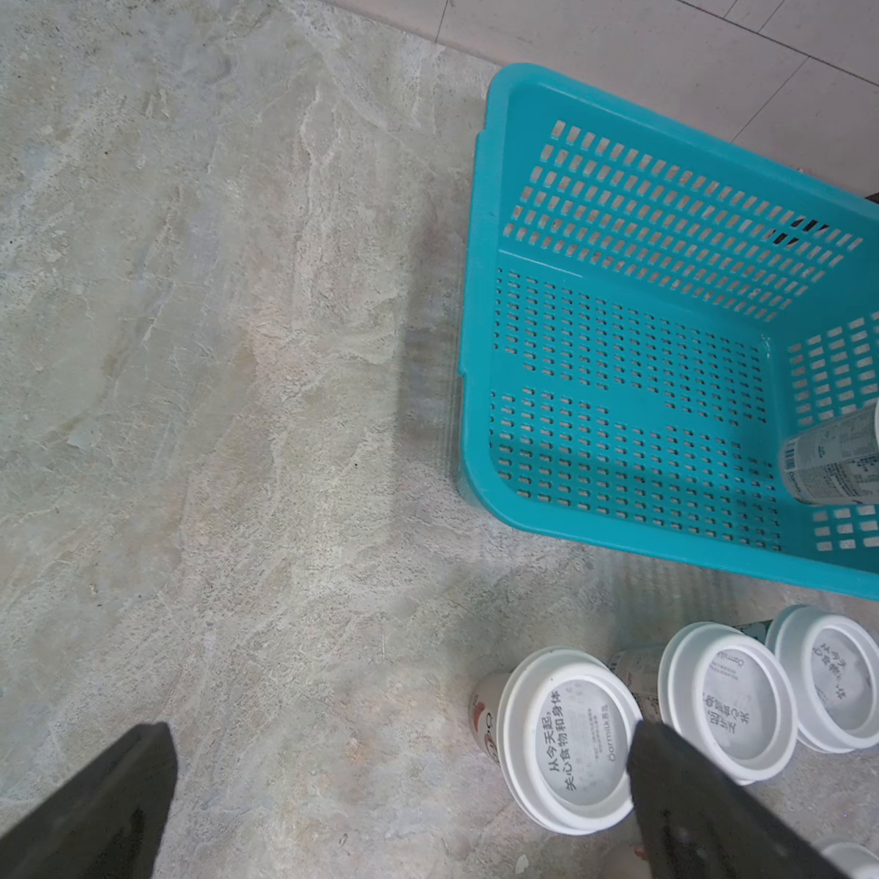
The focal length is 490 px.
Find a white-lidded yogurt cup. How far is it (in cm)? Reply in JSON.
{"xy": [552, 716], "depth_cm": 22.5}
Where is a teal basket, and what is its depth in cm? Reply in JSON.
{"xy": [699, 303], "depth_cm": 40.2}
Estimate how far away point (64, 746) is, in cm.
22.9
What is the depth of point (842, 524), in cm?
36.0
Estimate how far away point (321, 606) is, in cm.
27.5
